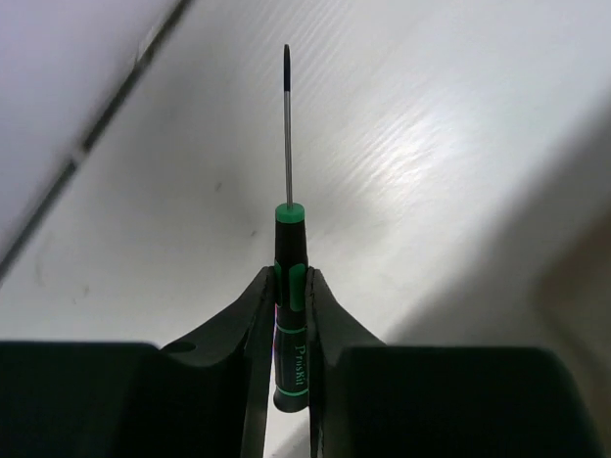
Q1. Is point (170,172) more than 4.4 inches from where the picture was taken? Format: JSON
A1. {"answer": true}

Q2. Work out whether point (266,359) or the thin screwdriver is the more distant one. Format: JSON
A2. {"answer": "thin screwdriver"}

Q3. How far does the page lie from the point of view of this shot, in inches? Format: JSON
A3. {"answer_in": null}

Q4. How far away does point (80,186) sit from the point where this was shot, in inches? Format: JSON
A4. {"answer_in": 9.2}

